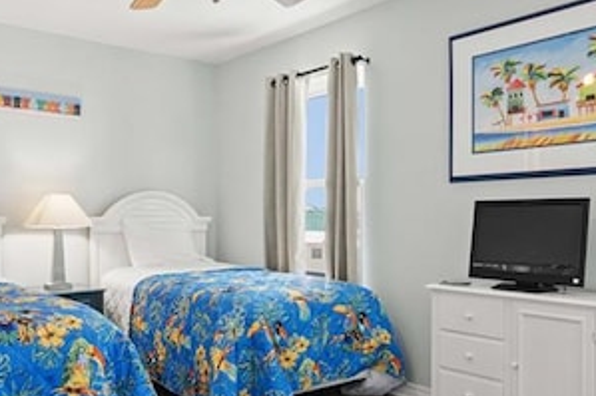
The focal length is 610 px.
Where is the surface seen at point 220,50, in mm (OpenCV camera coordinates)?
(-692, -1265, 5259)

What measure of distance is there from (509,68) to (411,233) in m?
1.14

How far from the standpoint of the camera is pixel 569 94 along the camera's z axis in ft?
10.6

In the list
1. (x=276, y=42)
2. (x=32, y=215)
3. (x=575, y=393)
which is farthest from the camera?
(x=276, y=42)

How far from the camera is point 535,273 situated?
10.1 ft

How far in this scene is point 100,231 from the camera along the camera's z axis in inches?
186

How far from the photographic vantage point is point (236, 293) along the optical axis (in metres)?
3.28

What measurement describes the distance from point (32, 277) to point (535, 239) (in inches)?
138

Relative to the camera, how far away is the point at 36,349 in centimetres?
229

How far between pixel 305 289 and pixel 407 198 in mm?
953

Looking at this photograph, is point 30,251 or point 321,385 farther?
point 30,251

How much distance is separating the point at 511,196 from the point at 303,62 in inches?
79.2

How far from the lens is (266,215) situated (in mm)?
4861

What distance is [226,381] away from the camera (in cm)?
296

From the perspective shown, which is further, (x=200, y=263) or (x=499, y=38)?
(x=200, y=263)

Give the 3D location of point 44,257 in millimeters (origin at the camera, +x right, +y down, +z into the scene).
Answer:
(-1976, 467, 4524)

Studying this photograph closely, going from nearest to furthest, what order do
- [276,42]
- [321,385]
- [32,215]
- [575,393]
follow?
[575,393] → [321,385] → [32,215] → [276,42]

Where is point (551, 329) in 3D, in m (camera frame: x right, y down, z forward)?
(1.14, 0.60, 2.83)

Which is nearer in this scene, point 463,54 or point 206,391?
point 206,391

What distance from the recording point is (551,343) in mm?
2827

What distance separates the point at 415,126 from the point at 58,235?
106 inches

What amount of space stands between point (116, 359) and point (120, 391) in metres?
0.14

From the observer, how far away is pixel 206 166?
221 inches
